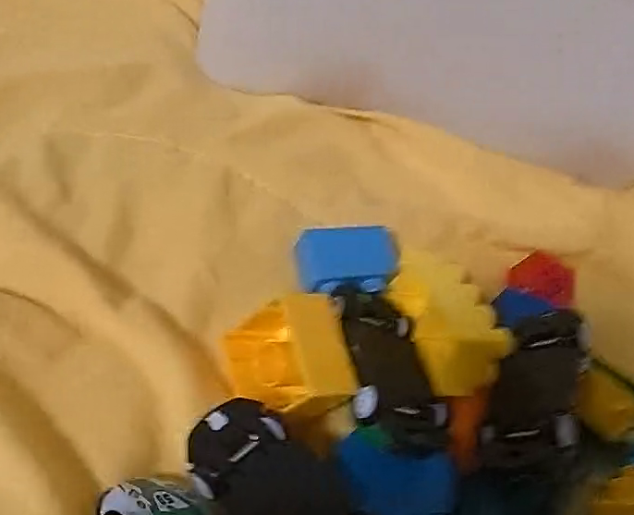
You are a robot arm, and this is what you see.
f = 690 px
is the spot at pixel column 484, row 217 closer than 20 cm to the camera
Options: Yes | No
No
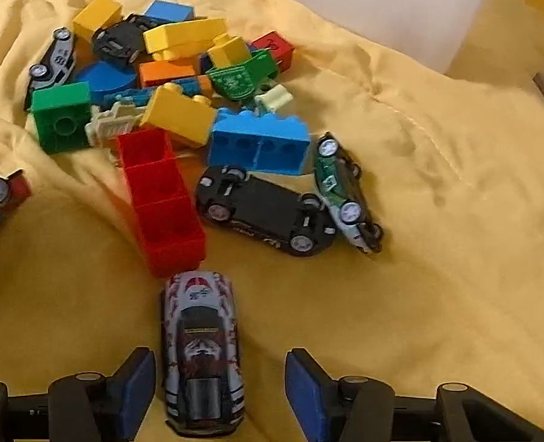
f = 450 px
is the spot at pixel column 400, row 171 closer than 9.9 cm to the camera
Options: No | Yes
No
